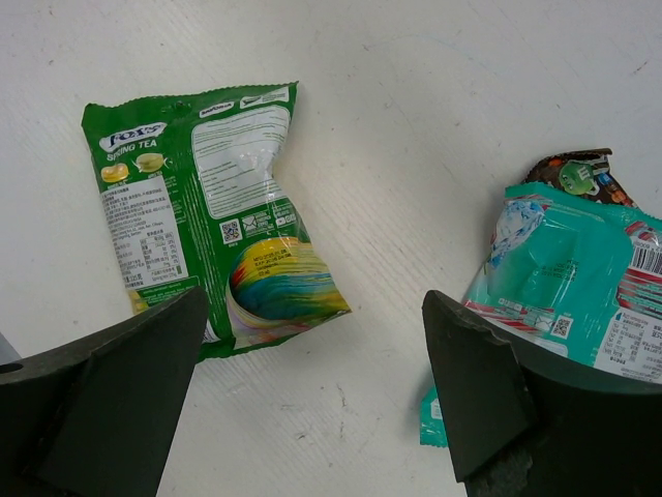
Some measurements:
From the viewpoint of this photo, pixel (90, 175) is 257 millimeters away.
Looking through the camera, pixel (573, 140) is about 264 millimeters away.
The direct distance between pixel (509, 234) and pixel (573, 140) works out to 88 millimeters.
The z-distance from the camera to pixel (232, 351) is 238 millimeters.
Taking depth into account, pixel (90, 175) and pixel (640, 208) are 347 millimeters apart.
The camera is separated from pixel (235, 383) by 257 millimeters.
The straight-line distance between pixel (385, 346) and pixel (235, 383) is 98 millimeters.
